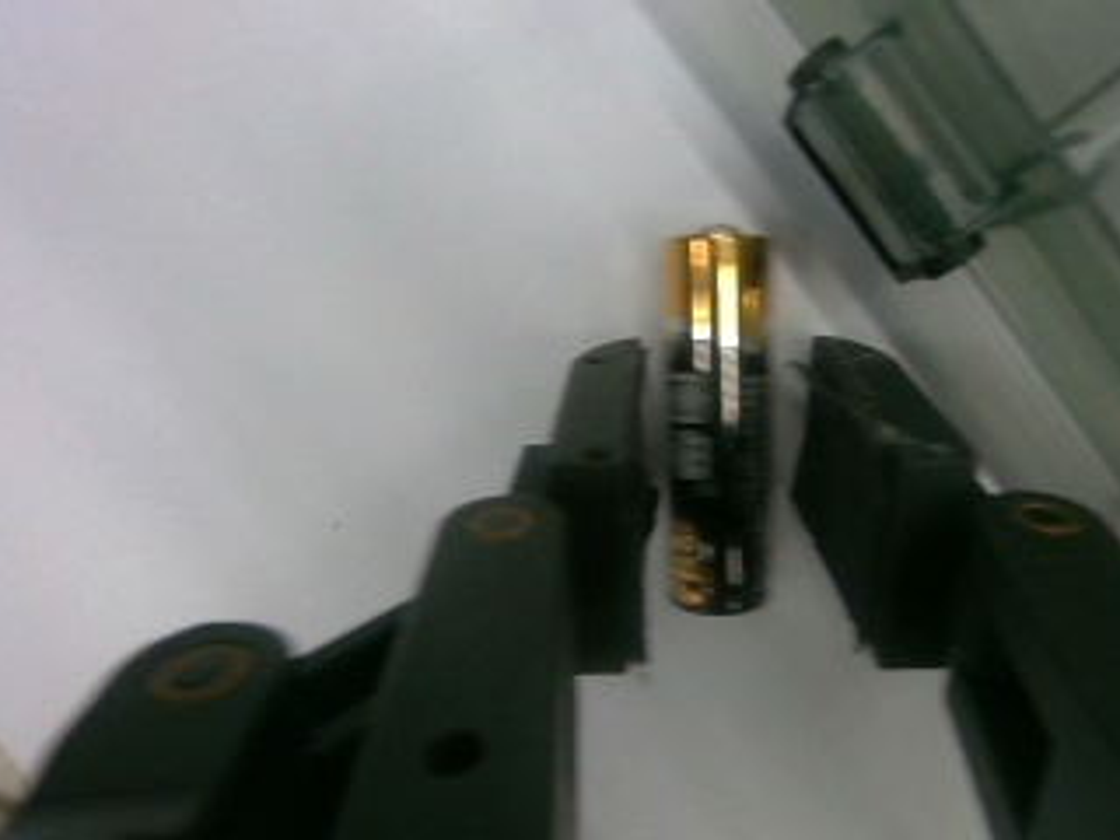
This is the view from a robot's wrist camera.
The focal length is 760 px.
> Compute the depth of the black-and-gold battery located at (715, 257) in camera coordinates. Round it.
8 centimeters
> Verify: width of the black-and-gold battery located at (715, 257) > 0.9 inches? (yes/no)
no
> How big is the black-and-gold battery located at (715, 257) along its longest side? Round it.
4 centimeters
